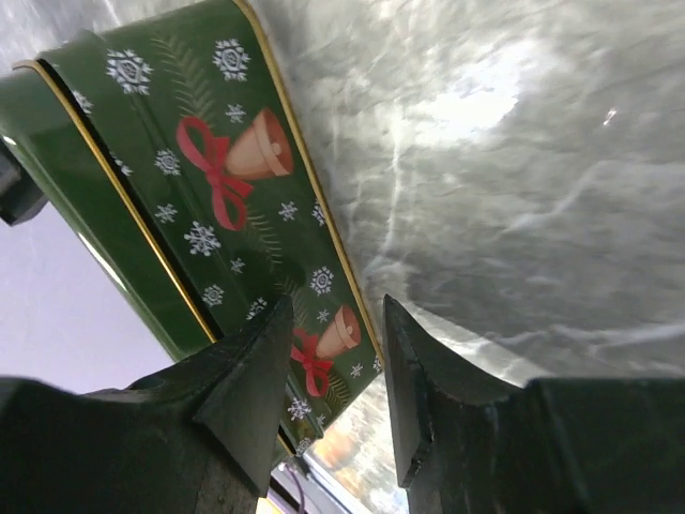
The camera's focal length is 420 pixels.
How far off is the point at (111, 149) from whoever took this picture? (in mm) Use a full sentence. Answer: Relative to the camera, the point at (111, 149) sits at a depth of 108 mm.
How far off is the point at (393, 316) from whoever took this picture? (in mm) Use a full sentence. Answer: Relative to the camera, the point at (393, 316) sits at a depth of 122 mm.
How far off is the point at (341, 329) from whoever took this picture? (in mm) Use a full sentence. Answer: Relative to the camera, the point at (341, 329) sits at a depth of 167 mm.
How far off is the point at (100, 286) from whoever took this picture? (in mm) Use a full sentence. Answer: Relative to the camera, the point at (100, 286) sits at a depth of 677 mm.
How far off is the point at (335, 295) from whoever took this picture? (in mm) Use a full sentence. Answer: Relative to the camera, the point at (335, 295) sits at a depth of 161 mm.
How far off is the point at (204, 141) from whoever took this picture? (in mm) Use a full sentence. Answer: Relative to the camera, the point at (204, 141) sits at a depth of 120 mm.
